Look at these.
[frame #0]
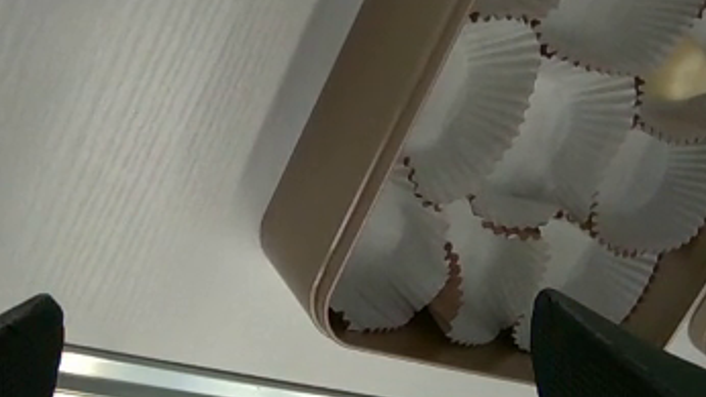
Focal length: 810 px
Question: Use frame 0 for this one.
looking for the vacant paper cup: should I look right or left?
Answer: Right

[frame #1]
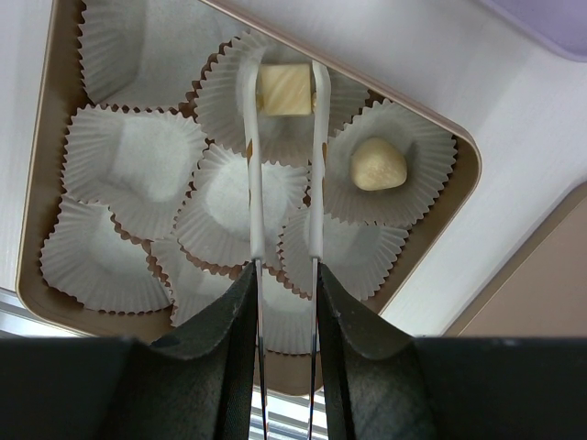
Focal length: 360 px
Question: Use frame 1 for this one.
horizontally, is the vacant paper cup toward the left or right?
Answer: Left

